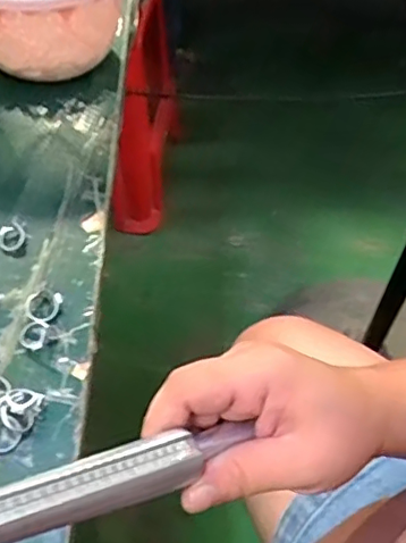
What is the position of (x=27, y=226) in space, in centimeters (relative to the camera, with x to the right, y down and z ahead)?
(-11.4, -2.9, 41.4)

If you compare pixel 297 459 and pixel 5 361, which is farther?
pixel 5 361

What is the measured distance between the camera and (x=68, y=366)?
358 mm

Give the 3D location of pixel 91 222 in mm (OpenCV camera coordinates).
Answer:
(-74, -32, 421)

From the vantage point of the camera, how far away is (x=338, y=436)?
27.5 centimetres

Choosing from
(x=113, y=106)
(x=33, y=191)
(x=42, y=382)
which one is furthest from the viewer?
(x=113, y=106)

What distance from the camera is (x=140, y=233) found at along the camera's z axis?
4.687ft

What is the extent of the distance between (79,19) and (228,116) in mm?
1071

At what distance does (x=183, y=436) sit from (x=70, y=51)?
13.03 inches

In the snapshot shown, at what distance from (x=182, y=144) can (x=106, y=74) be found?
116.3cm

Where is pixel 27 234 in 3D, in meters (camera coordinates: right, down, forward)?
(-0.113, -0.024, 0.411)

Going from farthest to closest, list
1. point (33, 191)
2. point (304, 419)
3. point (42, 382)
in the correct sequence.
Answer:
1. point (33, 191)
2. point (42, 382)
3. point (304, 419)

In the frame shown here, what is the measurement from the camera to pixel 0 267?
0.396 meters

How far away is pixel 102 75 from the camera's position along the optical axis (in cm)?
52.1

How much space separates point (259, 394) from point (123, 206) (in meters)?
1.144

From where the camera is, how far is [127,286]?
1280 mm

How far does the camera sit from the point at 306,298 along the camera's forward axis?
131.6cm

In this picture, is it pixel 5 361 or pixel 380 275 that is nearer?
pixel 5 361

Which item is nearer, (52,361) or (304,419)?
(304,419)

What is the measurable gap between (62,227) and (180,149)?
4.288 feet

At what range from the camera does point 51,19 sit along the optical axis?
17.78 inches

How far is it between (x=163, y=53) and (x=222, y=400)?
1.178 meters

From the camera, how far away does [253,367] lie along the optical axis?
0.274 metres
